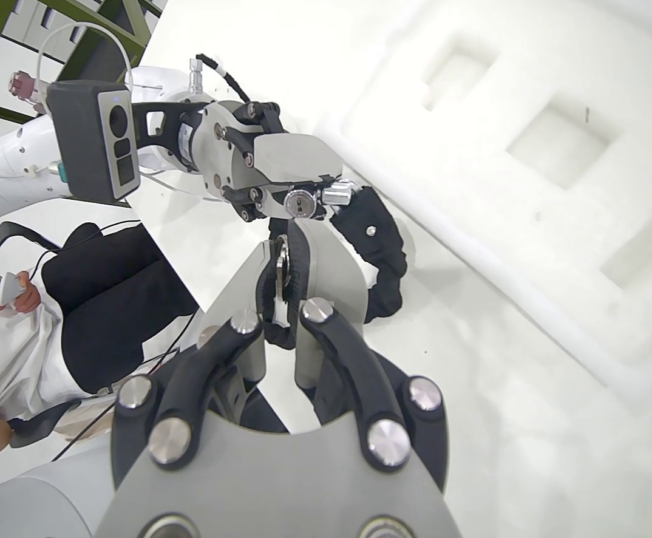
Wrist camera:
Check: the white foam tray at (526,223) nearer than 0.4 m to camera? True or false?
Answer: True
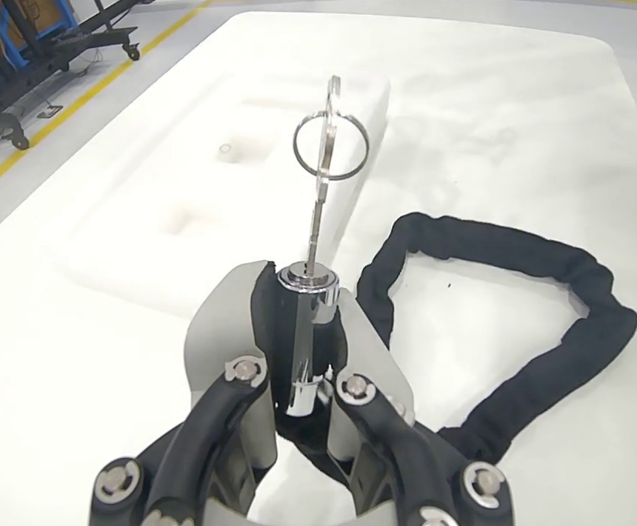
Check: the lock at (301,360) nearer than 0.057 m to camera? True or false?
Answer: False
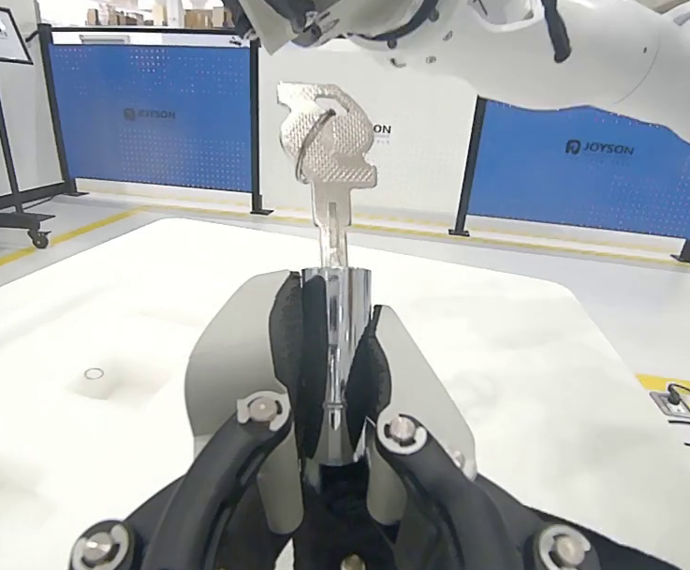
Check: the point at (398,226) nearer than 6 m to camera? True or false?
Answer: True
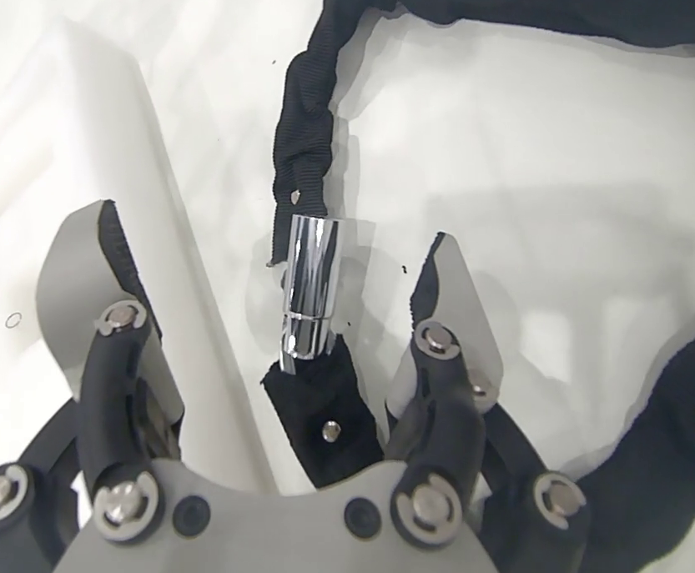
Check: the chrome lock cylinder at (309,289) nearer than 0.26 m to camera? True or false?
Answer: True
